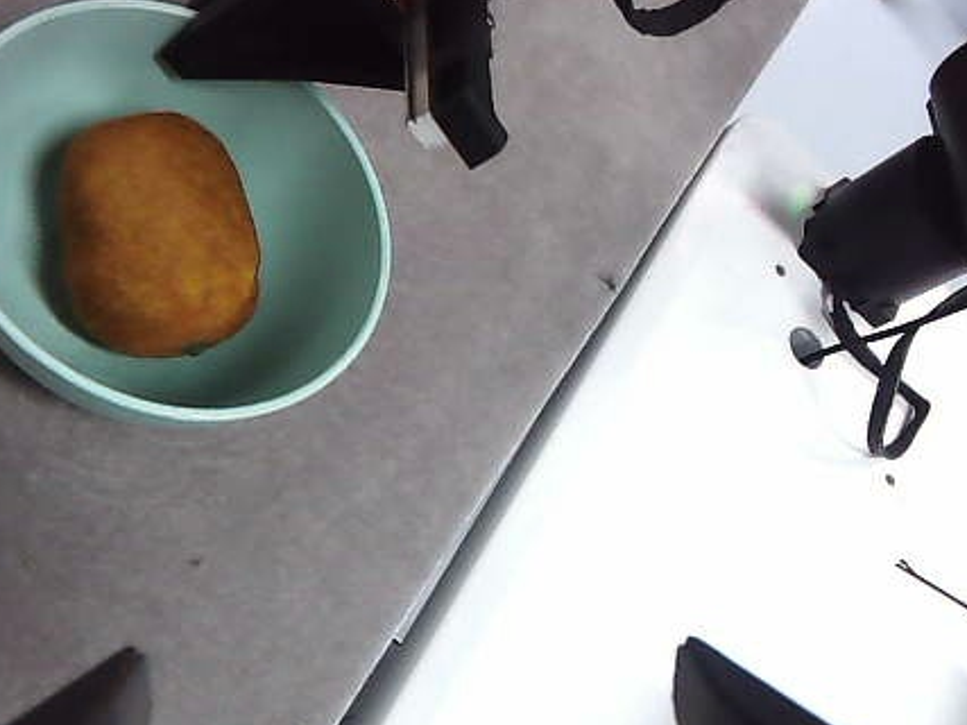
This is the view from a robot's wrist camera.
Right now, the mint-teal bowl at (73, 66) is 227 millimeters from the gripper tips.
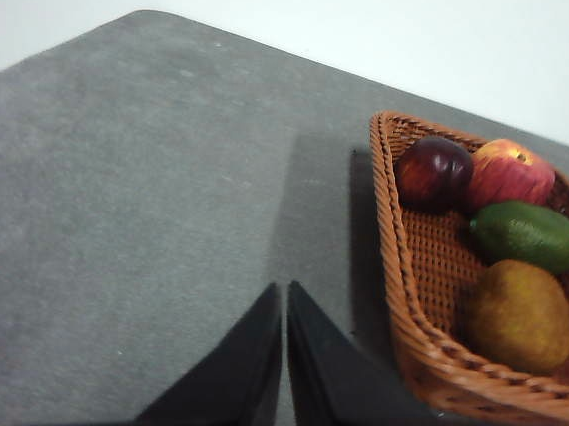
Right now, the brown woven wicker basket at (431, 266) is 235 millimeters from the gripper tips.
